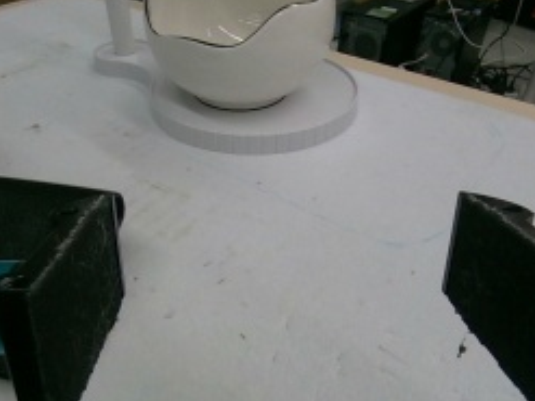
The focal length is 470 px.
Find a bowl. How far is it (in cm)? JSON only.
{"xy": [239, 50], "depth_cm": 29.0}
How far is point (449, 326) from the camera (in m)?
0.22
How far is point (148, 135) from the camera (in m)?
0.35
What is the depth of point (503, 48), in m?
2.11
